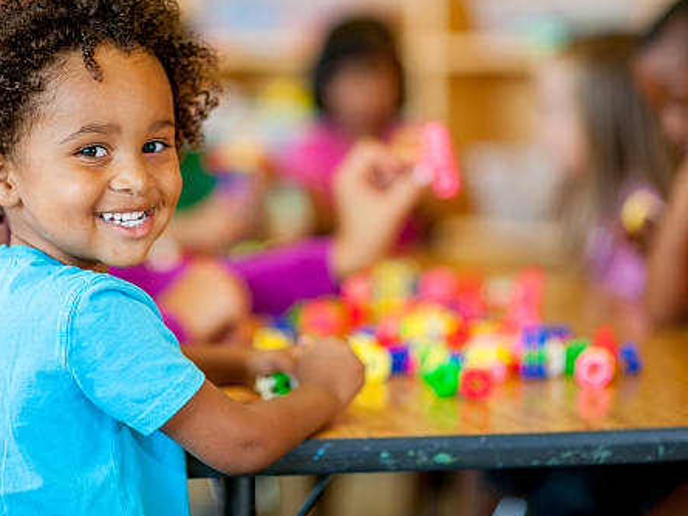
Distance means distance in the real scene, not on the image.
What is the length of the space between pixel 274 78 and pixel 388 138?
0.95m

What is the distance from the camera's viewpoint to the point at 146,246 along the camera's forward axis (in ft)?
3.08

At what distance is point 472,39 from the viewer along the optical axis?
11.7 ft

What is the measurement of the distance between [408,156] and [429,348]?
640mm

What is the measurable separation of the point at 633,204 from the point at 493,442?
46.3 inches

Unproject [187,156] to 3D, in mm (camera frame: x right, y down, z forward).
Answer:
(-383, -248, 2513)

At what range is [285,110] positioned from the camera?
3.59 metres

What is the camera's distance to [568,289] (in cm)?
195

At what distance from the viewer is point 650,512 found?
4.41 ft

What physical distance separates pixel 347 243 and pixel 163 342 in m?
0.86

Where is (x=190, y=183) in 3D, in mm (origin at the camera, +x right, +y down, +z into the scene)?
(-387, -189, 2590)

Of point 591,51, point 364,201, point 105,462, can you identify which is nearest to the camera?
point 105,462

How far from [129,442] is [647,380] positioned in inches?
23.7

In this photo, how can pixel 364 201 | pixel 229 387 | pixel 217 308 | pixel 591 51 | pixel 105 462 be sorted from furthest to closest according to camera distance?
pixel 591 51, pixel 364 201, pixel 217 308, pixel 229 387, pixel 105 462

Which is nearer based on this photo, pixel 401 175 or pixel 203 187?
pixel 401 175

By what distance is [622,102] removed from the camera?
221 centimetres

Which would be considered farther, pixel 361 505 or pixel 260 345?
pixel 361 505

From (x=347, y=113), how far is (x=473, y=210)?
2.65 ft

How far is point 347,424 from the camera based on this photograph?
997mm

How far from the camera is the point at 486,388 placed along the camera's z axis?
1.12 meters

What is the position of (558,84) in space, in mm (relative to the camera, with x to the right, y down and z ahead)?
(487, -395, 2349)

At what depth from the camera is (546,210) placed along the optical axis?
3.31 metres

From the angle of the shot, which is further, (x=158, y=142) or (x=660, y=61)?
(x=660, y=61)
